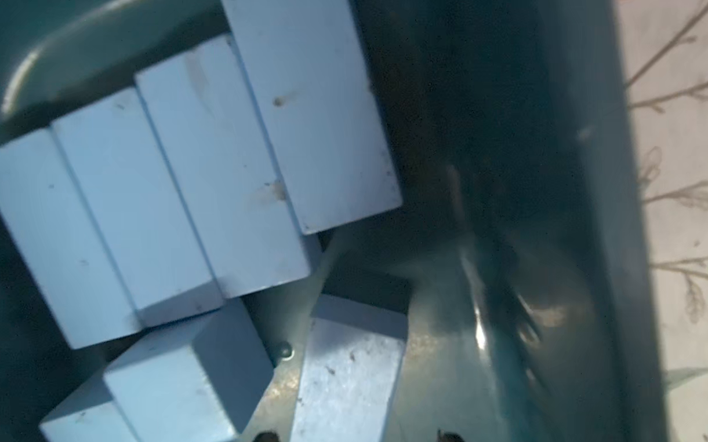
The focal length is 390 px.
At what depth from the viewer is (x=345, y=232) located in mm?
118

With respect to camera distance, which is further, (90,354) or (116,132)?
(90,354)

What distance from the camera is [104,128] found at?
104mm

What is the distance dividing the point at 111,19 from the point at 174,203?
0.168 feet

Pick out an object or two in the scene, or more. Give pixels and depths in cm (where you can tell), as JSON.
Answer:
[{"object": "tilted blue brick", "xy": [348, 377], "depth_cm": 11.0}, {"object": "teal tub", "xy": [558, 198]}]

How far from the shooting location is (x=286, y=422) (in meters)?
0.137

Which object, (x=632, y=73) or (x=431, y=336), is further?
(x=431, y=336)

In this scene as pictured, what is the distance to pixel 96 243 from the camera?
0.113 metres

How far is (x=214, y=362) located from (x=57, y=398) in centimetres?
6.2

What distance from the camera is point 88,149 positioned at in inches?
4.19

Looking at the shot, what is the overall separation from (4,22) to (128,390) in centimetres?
9.6

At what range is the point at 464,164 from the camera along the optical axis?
4.21 inches

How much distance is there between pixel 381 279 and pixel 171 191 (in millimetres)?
64

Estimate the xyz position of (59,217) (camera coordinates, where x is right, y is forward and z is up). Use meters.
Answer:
(-0.084, 0.112, 0.001)

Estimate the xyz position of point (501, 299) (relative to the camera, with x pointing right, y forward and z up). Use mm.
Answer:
(43, 112, -22)

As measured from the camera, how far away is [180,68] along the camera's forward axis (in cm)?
9.8

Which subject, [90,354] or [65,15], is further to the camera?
[90,354]

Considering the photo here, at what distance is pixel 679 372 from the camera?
115 millimetres
